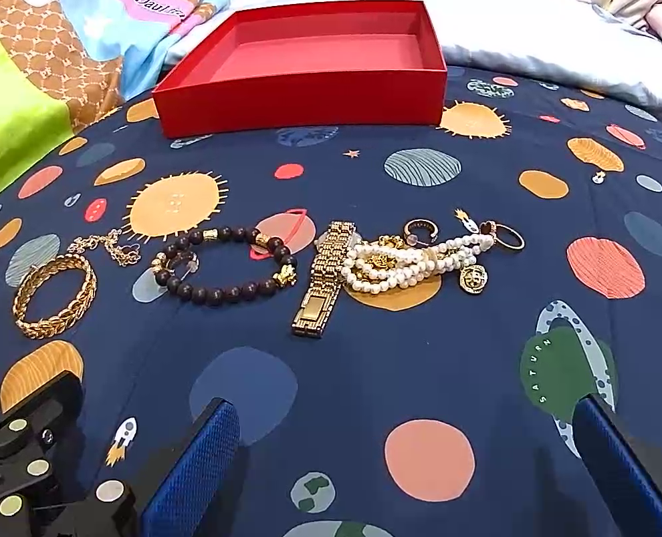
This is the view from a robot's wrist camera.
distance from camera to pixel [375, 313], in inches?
I'd estimate 6.8 inches.

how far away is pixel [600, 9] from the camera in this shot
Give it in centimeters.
The camera is 86.1 centimeters from pixel [600, 9].

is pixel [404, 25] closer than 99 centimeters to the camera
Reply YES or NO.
YES

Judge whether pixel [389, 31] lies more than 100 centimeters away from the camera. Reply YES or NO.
NO

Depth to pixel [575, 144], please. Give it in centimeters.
That's 29.2 centimeters.

